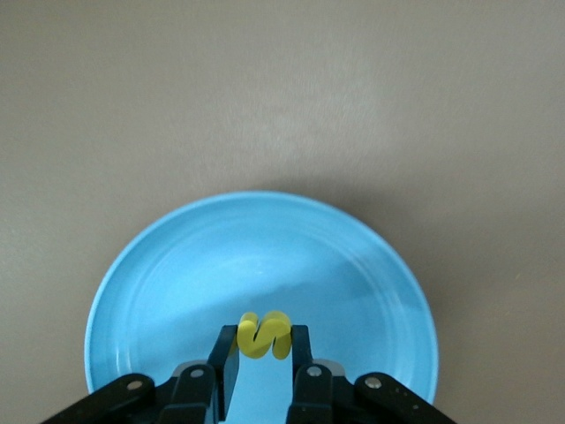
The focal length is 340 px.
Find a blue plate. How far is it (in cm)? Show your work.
Position in the image: (234, 253)
Edges: (99, 288), (424, 299)
Apparent size = √((424 - 99)² + (299 - 288)²) = 325 px
True size ≈ 17.7 cm
Depth = focal length × true size / apparent size = 340 × 17.7 / 325 = 18.5 cm
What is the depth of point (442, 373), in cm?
21.3
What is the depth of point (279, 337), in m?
0.151
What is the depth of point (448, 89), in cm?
19.3
